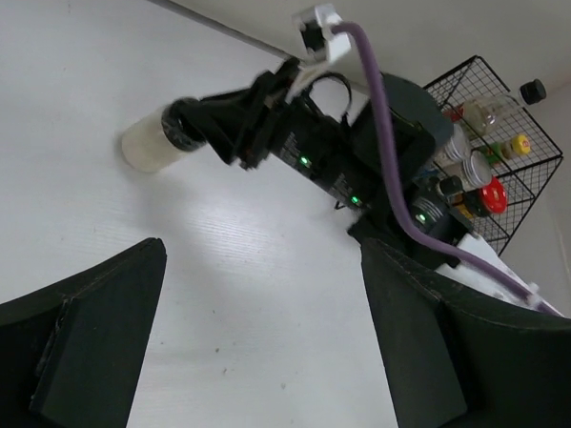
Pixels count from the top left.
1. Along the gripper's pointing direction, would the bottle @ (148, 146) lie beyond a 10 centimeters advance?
Yes
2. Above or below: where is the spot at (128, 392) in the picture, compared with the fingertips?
Below
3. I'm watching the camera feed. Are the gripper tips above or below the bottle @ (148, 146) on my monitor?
Below
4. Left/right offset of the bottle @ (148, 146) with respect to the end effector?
14.8 centimeters to the left
